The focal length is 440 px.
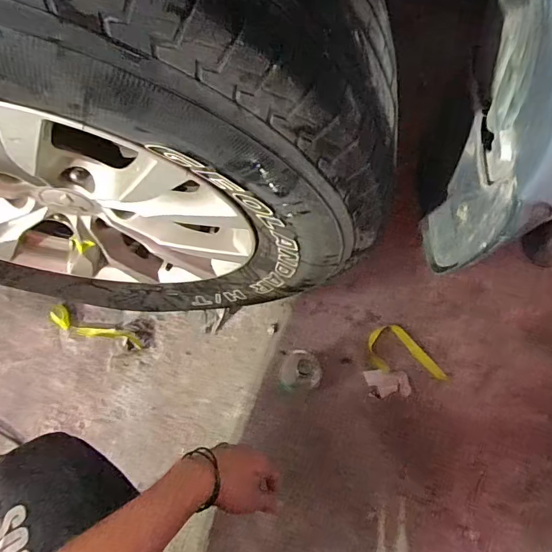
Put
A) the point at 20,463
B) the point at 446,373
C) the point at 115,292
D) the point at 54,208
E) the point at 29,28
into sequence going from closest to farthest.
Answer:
the point at 29,28
the point at 20,463
the point at 54,208
the point at 115,292
the point at 446,373

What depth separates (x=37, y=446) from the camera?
1.717 ft

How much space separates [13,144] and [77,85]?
15.0 cm

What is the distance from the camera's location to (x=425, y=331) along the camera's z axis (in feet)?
2.901

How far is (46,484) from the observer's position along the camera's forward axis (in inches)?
19.27

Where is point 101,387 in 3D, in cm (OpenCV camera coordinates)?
(-32.3, 20.6, 82.3)

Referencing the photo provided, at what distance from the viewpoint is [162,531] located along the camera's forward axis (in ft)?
1.483

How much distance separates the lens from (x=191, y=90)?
0.271m

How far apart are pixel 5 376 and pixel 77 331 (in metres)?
0.150

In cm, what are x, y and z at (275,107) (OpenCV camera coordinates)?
(-0.1, -11.1, 29.3)

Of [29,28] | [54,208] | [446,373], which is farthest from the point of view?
[446,373]

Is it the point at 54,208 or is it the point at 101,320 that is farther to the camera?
the point at 101,320

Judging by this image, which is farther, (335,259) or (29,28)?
(335,259)

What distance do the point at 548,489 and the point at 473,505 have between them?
0.150m

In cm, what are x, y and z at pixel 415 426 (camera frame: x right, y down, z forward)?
(25.9, 27.9, 82.8)

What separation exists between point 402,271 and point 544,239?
363 millimetres

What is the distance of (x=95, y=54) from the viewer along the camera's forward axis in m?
0.244

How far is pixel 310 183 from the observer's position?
36.0 centimetres

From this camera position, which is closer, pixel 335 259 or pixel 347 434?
pixel 335 259

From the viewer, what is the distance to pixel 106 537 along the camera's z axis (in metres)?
0.431

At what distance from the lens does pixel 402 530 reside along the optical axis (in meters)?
0.768

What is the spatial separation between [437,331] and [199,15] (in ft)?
2.544

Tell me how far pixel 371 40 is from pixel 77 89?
0.743 ft
